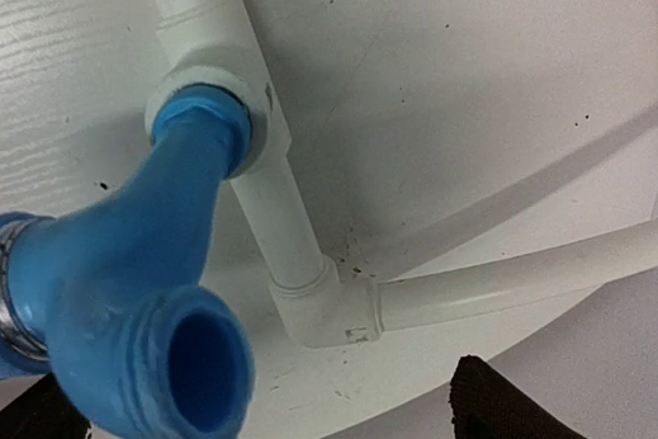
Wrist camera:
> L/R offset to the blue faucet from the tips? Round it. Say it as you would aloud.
Left: three centimetres.
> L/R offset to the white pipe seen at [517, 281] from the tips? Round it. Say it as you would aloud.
Right: twelve centimetres.
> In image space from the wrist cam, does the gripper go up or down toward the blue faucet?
Up.
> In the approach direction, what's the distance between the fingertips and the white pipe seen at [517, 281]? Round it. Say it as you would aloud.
Eight centimetres.
